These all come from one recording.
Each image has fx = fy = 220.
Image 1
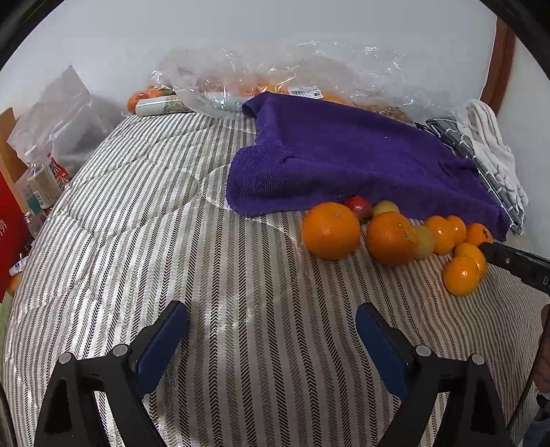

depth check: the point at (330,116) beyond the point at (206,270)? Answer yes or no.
yes
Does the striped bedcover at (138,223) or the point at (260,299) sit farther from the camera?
striped bedcover at (138,223)
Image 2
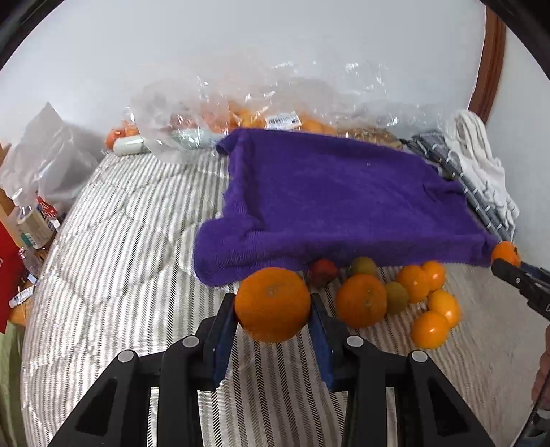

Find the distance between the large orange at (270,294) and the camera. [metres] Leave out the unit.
0.098
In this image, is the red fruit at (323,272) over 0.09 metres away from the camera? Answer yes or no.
yes
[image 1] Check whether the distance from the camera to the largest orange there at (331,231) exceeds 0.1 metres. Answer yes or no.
yes
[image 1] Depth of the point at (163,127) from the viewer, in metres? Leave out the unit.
0.264
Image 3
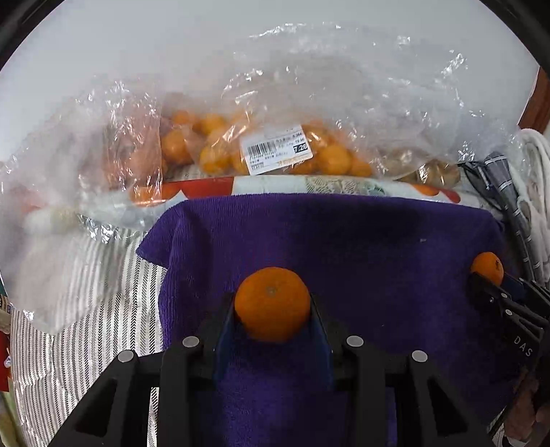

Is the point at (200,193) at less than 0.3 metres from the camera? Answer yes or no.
yes
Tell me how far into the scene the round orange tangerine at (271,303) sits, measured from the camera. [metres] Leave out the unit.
0.094
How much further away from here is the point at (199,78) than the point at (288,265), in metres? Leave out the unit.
0.033
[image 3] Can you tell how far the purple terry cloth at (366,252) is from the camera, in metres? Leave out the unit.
0.159
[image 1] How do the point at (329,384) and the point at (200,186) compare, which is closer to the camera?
point at (329,384)
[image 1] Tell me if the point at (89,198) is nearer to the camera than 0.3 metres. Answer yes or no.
yes
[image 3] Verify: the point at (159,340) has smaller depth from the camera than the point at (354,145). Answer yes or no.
yes
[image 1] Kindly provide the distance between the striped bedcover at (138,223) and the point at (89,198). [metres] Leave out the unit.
0.082
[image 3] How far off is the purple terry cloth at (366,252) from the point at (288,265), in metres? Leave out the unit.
0.062
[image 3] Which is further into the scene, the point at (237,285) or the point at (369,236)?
point at (369,236)
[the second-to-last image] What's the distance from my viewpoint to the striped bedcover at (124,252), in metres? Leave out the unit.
0.175
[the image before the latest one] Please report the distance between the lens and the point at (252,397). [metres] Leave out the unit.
0.109
